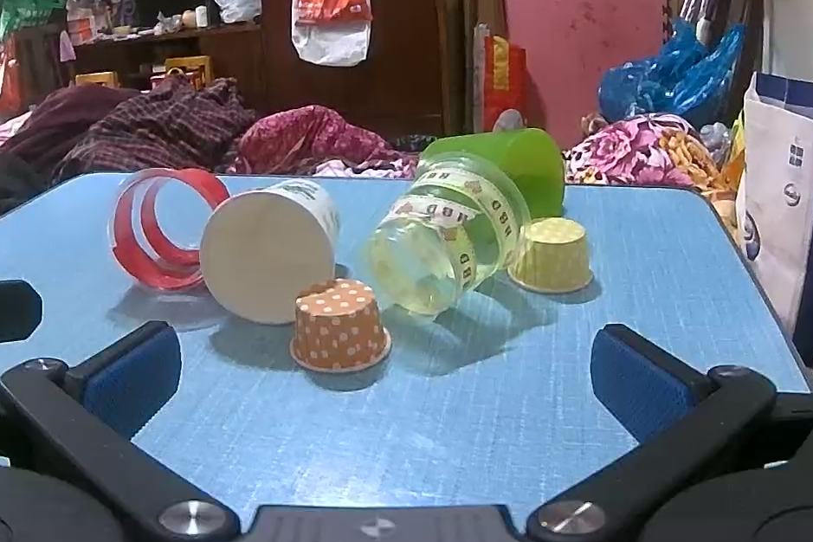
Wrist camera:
If someone who confuses left with right were asked to point at the object on the right here, which would they point at, the green cup at (502, 151) or the white paper cup at (268, 255)? -> the white paper cup
From the camera's viewpoint, should the yellow cup at (551, 255) be moved left or right to close the sideways gap to the orange dotted cup at (338, 325)? -> left
If I'm facing the camera, should I look to my left or right of the orange dotted cup at (338, 325) to find the green cup at (502, 151)? -> left
Would the test x < width / 2 evaluate to true for the white paper cup at (268, 255)? -> yes
If the picture loses rows of pixels from its top, does the orange dotted cup at (338, 325) outlast the green cup at (502, 151)? -> yes
